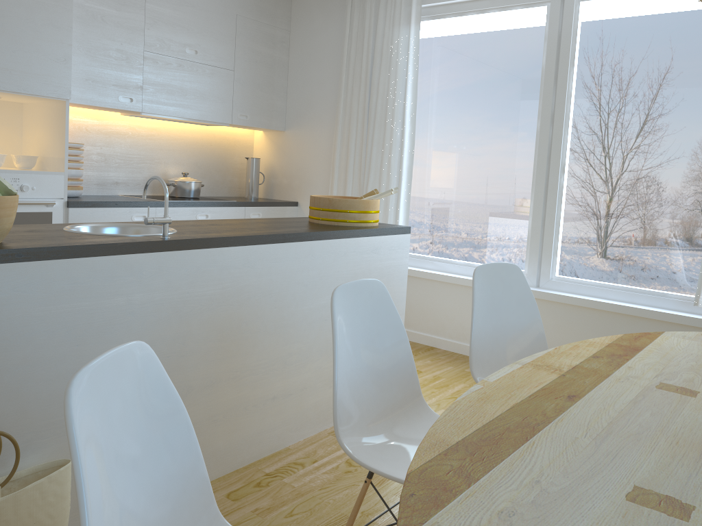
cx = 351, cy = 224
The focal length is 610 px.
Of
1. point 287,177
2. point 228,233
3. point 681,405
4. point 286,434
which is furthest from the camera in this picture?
point 287,177

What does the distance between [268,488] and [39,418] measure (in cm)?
91

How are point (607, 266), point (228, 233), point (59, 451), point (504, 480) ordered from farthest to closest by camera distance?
point (607, 266) → point (228, 233) → point (59, 451) → point (504, 480)

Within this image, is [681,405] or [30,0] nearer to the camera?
[681,405]

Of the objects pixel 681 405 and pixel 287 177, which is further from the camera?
pixel 287 177

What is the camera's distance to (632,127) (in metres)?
3.63

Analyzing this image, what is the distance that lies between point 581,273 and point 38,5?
3.58 meters

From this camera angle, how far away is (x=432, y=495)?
0.94 meters

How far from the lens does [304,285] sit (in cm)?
266

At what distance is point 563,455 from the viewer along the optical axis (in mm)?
1105

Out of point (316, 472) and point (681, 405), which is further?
point (316, 472)

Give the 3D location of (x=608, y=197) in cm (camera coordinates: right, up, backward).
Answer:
(158, 17, -373)

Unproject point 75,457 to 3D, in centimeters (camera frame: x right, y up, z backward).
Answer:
(-38, -33, -85)

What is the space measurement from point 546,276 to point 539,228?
0.32m

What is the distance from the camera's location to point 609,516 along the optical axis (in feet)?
2.97

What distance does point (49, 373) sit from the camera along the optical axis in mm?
1799

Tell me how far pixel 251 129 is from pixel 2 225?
362 centimetres

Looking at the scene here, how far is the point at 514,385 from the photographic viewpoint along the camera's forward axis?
4.81ft

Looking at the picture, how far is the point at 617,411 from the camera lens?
1.34 m

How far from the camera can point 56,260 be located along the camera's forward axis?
178 cm

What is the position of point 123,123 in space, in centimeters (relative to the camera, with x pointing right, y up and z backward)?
(-169, 75, -449)

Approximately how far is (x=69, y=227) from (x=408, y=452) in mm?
1489

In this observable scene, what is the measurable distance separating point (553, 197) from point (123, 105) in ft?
9.51
